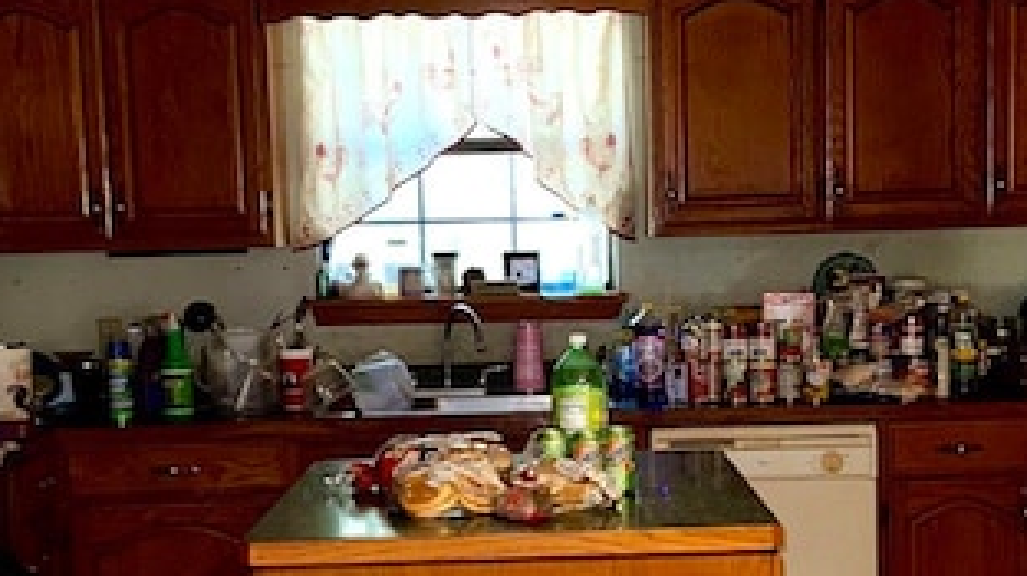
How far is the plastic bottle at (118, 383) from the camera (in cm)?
512.1
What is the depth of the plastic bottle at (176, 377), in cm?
518.8
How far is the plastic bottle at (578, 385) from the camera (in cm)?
342.5
